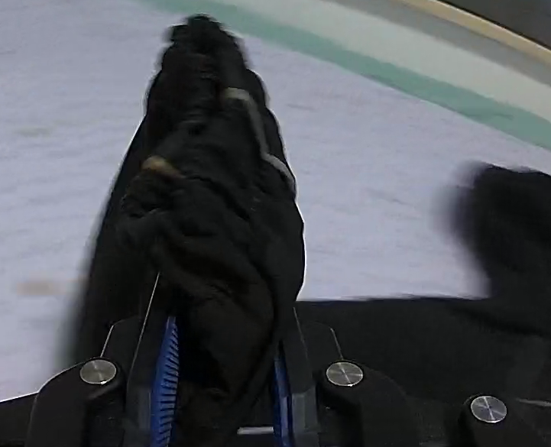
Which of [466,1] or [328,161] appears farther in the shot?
[466,1]

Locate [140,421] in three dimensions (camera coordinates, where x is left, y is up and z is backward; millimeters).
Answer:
(20, -32, -68)

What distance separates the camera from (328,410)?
7.1cm

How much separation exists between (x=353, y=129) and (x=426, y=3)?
1.338 ft

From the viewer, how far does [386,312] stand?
382 mm

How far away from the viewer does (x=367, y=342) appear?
35.5 centimetres

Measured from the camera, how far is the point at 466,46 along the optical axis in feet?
2.955

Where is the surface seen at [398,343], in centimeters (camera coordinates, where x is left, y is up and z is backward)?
(-10.0, -9.9, -36.4)

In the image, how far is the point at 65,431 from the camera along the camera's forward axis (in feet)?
0.193

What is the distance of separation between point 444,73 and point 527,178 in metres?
0.460

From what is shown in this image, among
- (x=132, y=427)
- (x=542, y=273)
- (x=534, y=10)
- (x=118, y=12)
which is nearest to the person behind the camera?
(x=132, y=427)

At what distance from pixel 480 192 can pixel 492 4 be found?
0.608m

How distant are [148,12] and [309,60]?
0.295m

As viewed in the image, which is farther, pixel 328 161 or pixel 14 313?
pixel 328 161

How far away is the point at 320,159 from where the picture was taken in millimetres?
601

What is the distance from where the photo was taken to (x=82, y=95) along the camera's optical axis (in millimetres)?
516

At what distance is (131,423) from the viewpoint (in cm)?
6.7

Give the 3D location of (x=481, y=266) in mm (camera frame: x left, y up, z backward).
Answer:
(-253, -59, -539)

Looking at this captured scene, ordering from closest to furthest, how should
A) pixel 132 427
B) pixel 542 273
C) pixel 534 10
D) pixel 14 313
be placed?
pixel 132 427, pixel 14 313, pixel 542 273, pixel 534 10

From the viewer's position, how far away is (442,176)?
26.21 inches

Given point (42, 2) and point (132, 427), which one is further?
point (42, 2)

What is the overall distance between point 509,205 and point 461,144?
0.735 feet

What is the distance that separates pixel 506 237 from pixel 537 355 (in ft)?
0.591
